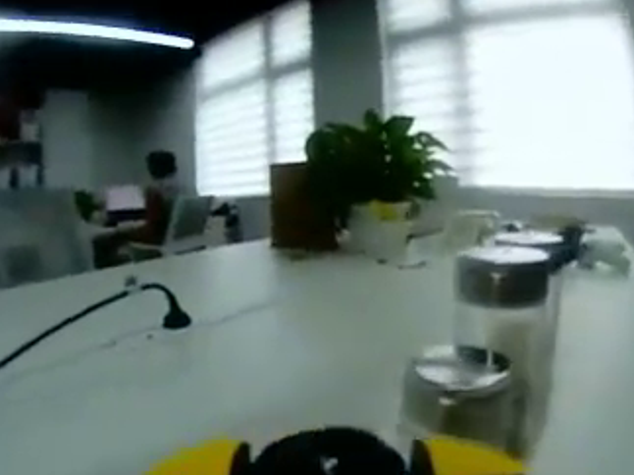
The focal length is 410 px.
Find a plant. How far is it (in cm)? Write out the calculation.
Location: (375, 159)
Edge pixels: (310, 180), (440, 142)
Size in the image = √((440 − 310)² + (180 − 142)²) = 135 px
Actual size ≈ 35.4 cm
Distance = focal length × actual size / size in the image = 410 × 35.4 / 135 = 107.5 cm
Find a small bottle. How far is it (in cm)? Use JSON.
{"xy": [507, 316], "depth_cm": 19.8}
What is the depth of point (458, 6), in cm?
231.2
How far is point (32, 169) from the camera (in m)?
3.853
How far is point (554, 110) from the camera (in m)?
2.079
